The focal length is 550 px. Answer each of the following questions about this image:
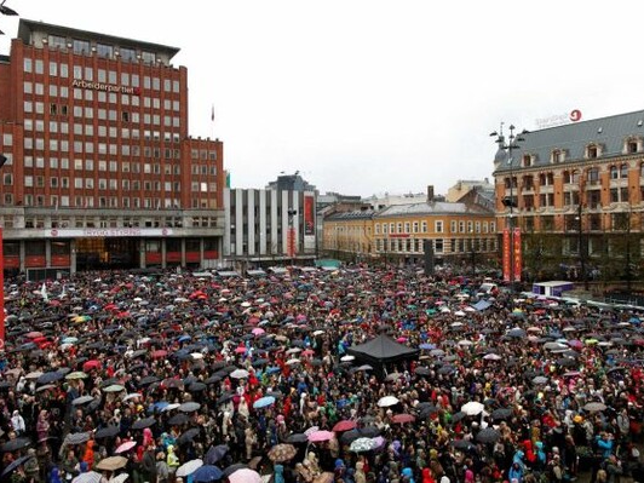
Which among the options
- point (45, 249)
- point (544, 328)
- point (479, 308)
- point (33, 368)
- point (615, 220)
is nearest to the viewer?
point (33, 368)

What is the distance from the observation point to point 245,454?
14812 mm

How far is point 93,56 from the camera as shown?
250 ft

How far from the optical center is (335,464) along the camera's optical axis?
1276 centimetres

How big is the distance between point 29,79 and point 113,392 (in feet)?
221

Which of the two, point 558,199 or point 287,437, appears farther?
point 558,199

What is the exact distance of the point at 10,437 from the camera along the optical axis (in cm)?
1378

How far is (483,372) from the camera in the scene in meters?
19.7

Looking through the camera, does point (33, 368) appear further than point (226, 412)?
Yes

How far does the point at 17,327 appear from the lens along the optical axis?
27716 mm

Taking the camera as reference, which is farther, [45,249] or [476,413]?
[45,249]

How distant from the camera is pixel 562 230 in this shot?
66545 millimetres

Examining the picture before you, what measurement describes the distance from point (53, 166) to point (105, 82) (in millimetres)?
14023

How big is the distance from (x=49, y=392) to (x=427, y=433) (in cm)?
1226

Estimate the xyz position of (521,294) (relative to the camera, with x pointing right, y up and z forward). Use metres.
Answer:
(14.67, -3.93, 40.62)

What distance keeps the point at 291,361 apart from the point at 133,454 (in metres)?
8.79

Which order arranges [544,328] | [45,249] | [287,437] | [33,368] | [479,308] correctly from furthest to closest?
[45,249]
[479,308]
[544,328]
[33,368]
[287,437]

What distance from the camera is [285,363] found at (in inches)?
829

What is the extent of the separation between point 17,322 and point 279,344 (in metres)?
15.5

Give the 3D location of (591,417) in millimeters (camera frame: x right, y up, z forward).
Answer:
(7300, -4763, 14988)

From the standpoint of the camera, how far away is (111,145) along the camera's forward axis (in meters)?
77.7

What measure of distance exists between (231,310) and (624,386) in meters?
22.5

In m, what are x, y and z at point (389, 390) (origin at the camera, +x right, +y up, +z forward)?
(2.17, -4.83, 17.76)
